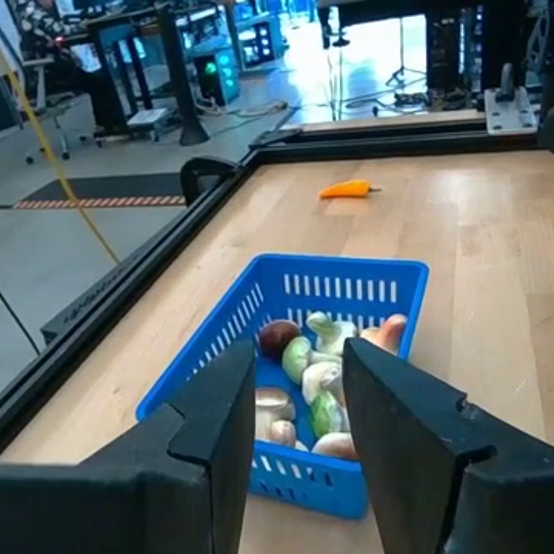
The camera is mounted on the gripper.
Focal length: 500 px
Along the direction of approach, how far does the blue basket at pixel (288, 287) lie ahead of the tips, in mm? Answer in JSON.
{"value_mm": 218}
